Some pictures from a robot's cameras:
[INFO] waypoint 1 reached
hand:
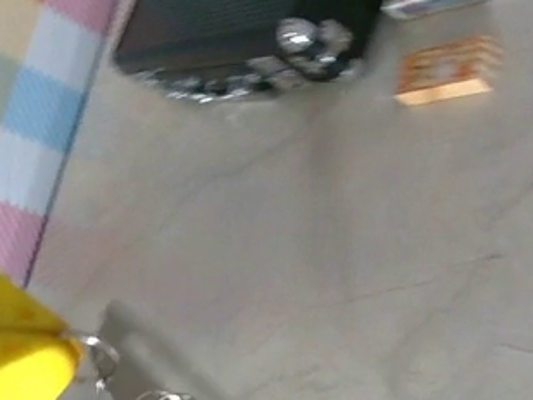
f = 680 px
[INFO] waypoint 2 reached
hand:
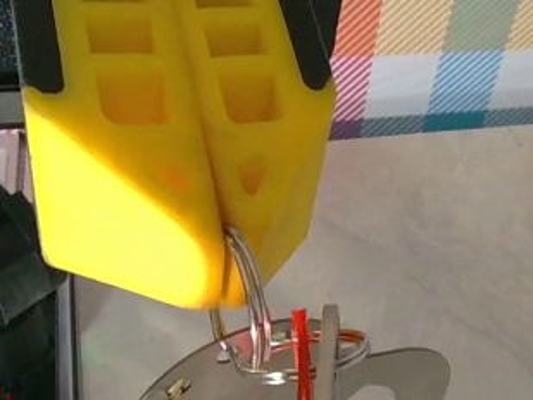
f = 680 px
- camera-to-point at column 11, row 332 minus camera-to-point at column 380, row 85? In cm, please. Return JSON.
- {"value_cm": -37.4}
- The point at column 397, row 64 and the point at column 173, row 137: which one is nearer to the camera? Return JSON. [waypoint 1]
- {"value": "point at column 397, row 64"}
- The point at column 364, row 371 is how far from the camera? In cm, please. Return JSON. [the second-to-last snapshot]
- {"value_cm": 37.0}
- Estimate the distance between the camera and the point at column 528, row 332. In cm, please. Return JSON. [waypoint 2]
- {"value_cm": 57.1}
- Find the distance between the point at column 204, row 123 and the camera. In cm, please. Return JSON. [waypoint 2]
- {"value_cm": 10.6}
